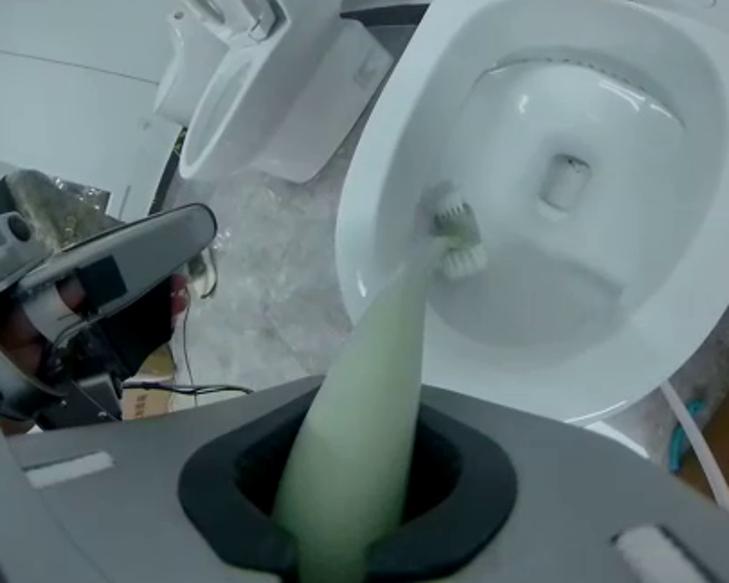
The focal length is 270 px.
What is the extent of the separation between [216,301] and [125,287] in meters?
1.250

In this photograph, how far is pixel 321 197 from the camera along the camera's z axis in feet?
2.868

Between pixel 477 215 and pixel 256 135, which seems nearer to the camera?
pixel 477 215

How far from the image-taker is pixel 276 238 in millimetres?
991

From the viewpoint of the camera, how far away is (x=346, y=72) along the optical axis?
0.669 meters

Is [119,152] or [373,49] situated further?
[119,152]

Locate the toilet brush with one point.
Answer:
[384,366]

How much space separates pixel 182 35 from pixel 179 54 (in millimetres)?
121

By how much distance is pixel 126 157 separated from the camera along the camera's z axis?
154.4 cm

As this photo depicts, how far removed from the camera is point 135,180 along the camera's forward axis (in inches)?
67.09

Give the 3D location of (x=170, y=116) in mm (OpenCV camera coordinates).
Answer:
(-1140, -970, 1155)

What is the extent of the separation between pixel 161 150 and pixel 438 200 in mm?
2431

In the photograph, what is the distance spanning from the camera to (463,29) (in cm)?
19.5

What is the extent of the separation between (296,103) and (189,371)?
1.416 meters

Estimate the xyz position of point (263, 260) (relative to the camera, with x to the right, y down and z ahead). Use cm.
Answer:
(-39.6, -11.6, 102.7)

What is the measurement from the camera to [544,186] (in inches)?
14.97

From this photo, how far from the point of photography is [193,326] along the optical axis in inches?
52.58

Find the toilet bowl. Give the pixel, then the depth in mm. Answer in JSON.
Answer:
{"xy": [377, 159], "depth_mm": 243}

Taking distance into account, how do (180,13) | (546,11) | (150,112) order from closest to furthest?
(546,11) < (180,13) < (150,112)
